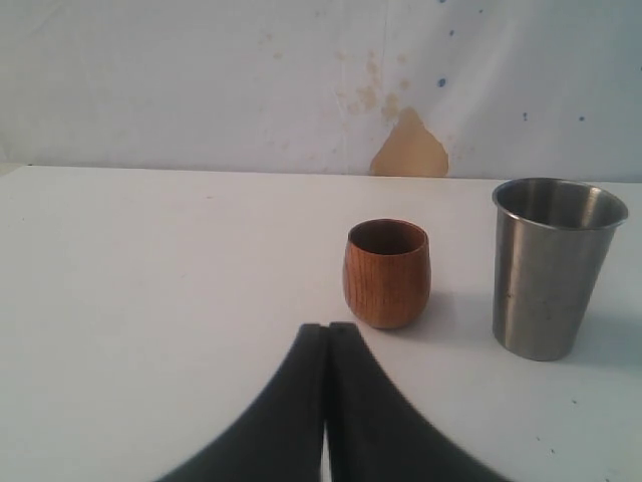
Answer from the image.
Which is the more distant of the tan stain at [411, 151] and the wooden cup?
That's the tan stain.
How wide does the wooden cup measure, in cm?
7.0 cm, roughly.
